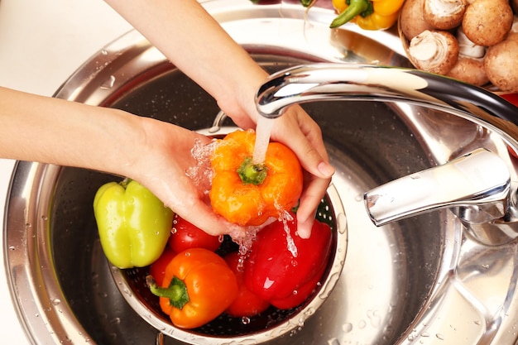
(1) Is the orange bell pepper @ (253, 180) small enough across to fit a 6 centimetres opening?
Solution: no
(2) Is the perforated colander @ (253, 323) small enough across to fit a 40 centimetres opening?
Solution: yes
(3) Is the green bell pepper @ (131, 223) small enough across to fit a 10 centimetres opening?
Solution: yes
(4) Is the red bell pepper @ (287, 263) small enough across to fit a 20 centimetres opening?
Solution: yes
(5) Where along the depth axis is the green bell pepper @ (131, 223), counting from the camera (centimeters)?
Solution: 79.0 centimetres
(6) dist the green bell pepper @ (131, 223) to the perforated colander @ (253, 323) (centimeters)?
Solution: 15.7 centimetres
